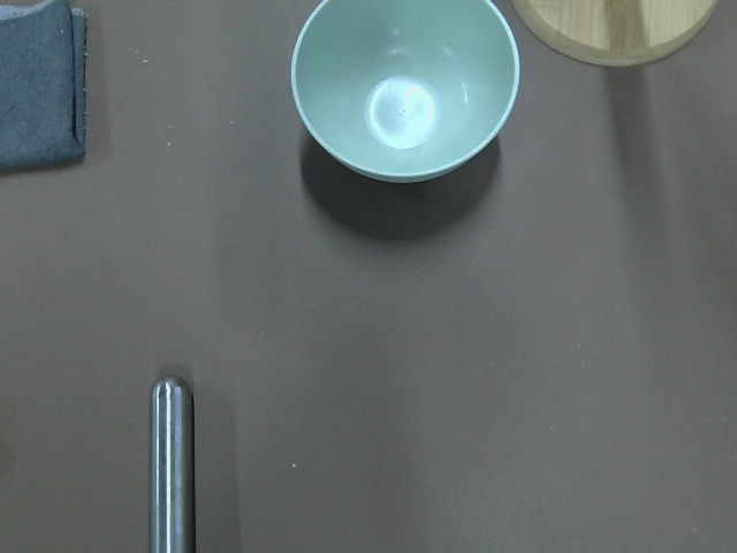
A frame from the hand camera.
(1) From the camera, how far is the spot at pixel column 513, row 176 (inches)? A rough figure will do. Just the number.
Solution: 14
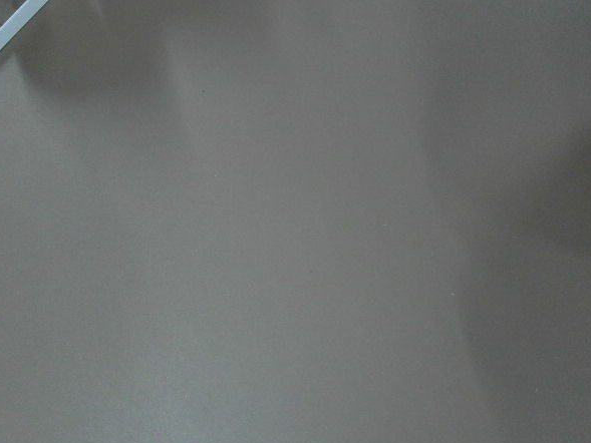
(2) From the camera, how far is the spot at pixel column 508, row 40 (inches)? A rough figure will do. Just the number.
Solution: 12
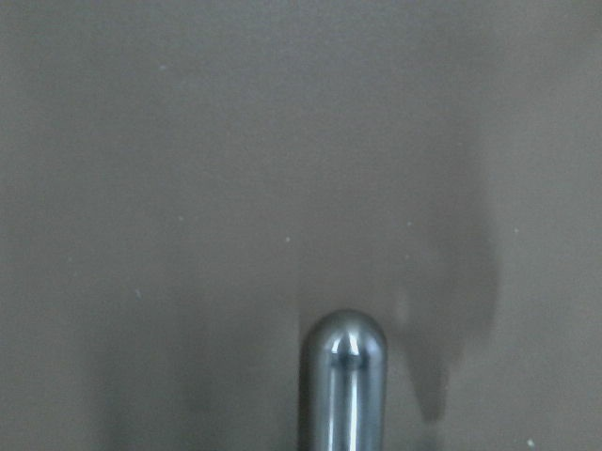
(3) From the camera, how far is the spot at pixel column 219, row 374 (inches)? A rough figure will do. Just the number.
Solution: 6
